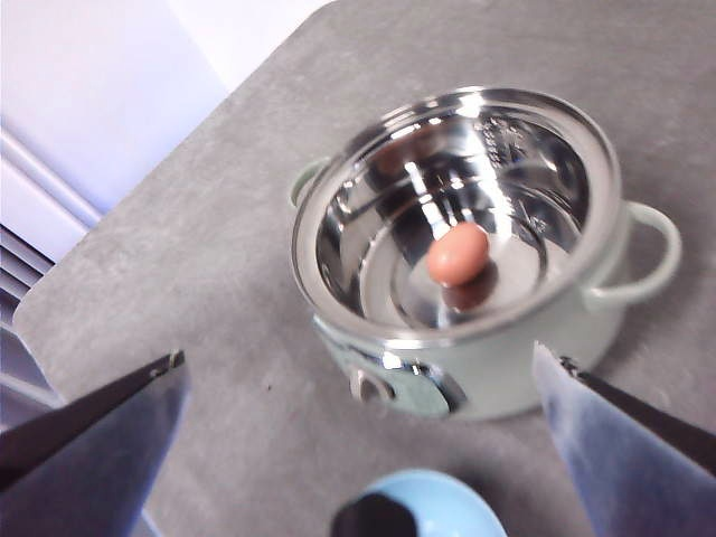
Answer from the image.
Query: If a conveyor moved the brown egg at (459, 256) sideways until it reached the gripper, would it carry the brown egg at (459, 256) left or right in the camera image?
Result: left
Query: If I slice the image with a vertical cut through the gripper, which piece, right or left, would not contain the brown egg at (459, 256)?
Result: left
